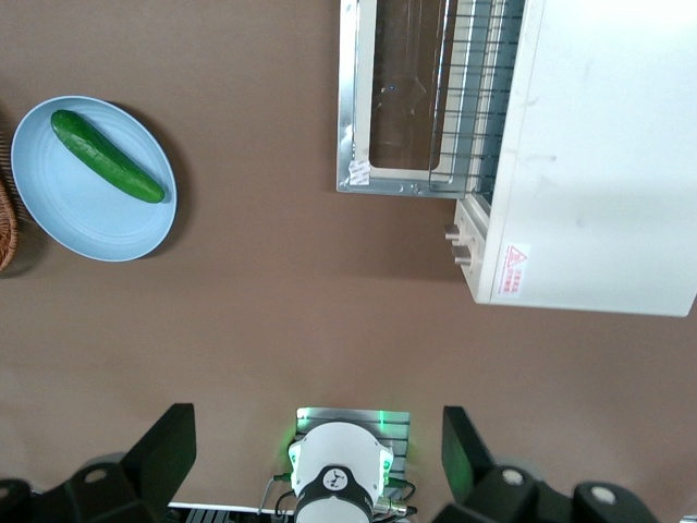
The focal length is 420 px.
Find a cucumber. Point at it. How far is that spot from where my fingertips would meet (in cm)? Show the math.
Where the fingertips would meet: at (327, 406), depth ≈ 15.5 cm
Cucumber: at (78, 135), depth ≈ 52.9 cm
Forward = object depth - fingertip depth = 52.9 - 15.5 = 37.4 cm
Right of the fingertips ≈ -34.0 cm
Down from the fingertips ≈ -21.4 cm
Total distance = sqrt(forward^2 + right^2 + down^2) = sqrt(37.4^2 + (-34.0)^2 + (-21.4)^2) = 54.9 cm
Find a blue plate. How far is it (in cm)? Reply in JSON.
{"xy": [100, 222], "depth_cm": 60.6}
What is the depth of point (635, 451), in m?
0.731
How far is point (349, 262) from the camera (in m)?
0.617
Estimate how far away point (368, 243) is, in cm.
60.5
